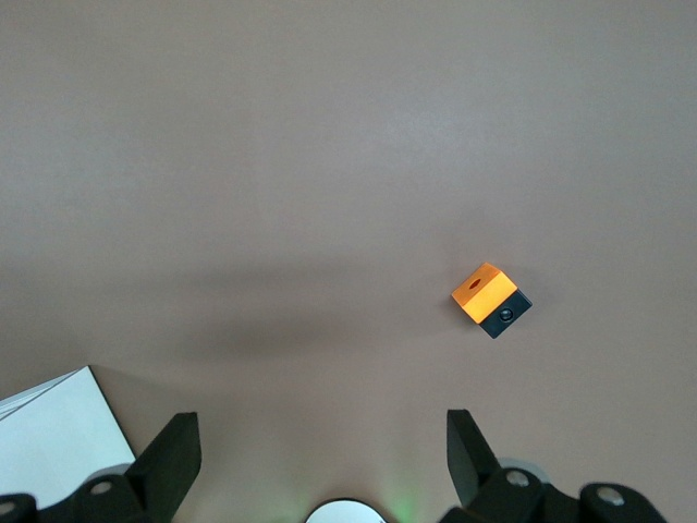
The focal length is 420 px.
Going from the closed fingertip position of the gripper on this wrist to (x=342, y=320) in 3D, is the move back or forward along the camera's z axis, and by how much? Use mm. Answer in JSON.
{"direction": "forward", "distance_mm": 480}

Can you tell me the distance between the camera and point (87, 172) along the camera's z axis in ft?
2.02

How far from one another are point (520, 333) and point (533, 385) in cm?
8.8

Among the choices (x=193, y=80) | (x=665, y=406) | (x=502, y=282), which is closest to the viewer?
(x=502, y=282)

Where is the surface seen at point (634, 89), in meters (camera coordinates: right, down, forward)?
(0.389, -0.238, 0.573)

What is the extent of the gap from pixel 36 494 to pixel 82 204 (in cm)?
38.8

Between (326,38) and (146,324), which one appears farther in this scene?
(146,324)

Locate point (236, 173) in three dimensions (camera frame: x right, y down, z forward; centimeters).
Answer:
(-16.6, -13.0, 61.1)

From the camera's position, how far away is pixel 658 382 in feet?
2.12

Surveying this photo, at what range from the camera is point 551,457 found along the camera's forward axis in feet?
2.21

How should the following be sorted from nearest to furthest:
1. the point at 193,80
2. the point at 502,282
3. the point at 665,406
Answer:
the point at 502,282 → the point at 193,80 → the point at 665,406

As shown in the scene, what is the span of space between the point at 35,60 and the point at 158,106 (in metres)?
0.18

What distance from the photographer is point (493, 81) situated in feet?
1.89

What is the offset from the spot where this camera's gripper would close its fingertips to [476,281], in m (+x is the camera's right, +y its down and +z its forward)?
(0.186, -0.034, 0.426)

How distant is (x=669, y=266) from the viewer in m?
0.61

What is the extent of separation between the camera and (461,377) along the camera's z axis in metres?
0.65

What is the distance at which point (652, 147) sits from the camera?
1.920 feet

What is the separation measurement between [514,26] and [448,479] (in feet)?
2.26

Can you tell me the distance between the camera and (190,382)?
66.9 cm

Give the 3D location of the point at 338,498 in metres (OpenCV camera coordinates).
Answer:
(-0.022, 0.393, 0.699)

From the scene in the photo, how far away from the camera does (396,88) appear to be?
1.912 ft

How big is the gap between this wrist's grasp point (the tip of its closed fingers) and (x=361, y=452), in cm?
57.6

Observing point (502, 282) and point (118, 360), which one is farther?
point (118, 360)

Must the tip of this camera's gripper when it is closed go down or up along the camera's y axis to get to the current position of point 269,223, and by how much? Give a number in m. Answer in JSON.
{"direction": "up", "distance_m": 0.118}

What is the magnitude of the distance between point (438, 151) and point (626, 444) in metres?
0.55

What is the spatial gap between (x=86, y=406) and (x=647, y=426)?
869 mm
